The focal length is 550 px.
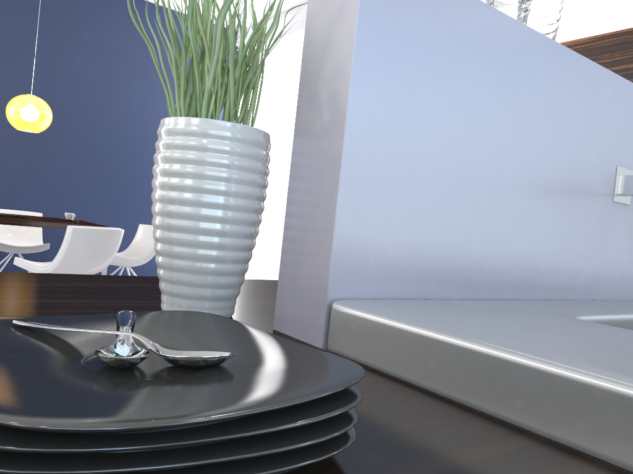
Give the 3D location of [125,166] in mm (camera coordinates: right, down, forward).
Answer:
(-2342, -862, 6732)

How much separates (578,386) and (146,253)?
5.28 m

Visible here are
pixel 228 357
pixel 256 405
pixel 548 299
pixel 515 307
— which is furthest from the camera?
pixel 548 299

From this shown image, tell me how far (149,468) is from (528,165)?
72 centimetres

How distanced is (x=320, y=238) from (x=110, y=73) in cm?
670

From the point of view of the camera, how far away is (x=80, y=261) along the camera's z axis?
3.90 meters

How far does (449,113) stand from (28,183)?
6403 mm

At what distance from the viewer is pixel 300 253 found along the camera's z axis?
0.64m

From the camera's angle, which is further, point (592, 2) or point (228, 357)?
point (592, 2)

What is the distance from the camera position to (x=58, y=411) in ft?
0.73

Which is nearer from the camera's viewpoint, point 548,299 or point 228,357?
point 228,357

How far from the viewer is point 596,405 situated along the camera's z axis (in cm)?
36

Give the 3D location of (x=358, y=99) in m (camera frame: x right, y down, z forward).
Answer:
(0.05, -0.15, 0.60)

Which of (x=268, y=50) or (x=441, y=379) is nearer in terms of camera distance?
(x=441, y=379)

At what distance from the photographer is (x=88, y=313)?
0.65 meters

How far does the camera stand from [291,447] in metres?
0.27

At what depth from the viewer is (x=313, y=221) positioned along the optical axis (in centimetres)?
63

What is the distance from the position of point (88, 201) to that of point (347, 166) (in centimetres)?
652

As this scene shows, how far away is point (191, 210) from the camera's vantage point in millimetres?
652

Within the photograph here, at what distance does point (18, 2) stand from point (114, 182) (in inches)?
84.6

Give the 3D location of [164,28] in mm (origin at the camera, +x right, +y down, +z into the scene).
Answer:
(-1904, -2626, 6879)

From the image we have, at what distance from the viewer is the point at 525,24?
771 mm

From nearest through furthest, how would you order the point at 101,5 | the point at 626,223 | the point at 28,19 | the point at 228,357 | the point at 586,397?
the point at 228,357 < the point at 586,397 < the point at 626,223 < the point at 28,19 < the point at 101,5
